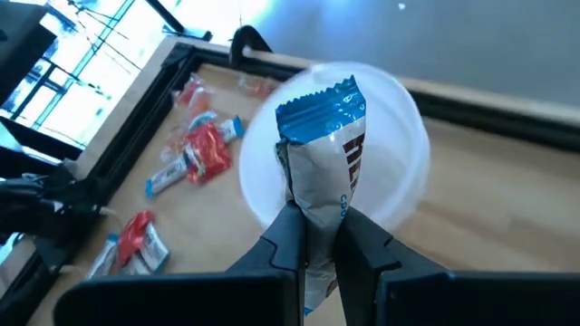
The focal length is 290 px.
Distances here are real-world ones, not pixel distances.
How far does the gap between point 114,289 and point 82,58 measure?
11.310ft

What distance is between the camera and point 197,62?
54.6cm

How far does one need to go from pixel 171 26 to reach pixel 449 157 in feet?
8.876

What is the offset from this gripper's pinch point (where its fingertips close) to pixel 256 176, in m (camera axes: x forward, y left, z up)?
(0.150, 0.045, 0.007)

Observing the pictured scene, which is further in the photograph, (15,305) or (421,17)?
(421,17)

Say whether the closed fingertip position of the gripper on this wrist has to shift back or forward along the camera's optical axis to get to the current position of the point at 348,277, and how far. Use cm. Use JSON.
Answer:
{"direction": "back", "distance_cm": 3.0}

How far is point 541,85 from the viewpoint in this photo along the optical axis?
1.083 m

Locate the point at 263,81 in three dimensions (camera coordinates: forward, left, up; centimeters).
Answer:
(45.4, 5.1, 12.7)

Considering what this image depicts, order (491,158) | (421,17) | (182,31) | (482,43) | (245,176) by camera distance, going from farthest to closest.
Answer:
(182,31), (421,17), (482,43), (491,158), (245,176)

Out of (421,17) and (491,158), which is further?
(421,17)

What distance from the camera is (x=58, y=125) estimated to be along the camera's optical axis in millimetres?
2627

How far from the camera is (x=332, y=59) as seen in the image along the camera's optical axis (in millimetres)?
1610

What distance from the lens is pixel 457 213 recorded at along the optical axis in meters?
0.269

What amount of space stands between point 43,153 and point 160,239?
45.03 inches

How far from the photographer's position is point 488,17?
1302mm

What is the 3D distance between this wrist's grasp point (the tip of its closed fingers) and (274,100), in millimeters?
178

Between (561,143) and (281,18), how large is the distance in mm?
2014

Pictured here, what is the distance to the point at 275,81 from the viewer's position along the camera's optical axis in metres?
0.442

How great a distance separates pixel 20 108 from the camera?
8.399 ft

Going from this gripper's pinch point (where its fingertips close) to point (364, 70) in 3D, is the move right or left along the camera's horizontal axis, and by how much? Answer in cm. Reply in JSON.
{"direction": "right", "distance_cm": 4.4}

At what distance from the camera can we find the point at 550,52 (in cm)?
112.2

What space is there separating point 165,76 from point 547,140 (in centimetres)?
58.2

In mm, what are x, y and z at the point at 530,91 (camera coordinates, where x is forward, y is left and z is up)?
(1088, -878, 267)

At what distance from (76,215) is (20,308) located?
0.528 ft

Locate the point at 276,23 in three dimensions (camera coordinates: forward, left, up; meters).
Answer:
(1.975, 0.132, 0.941)

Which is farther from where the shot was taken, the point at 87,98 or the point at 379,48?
the point at 87,98

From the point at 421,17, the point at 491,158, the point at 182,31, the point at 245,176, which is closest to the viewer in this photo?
the point at 245,176
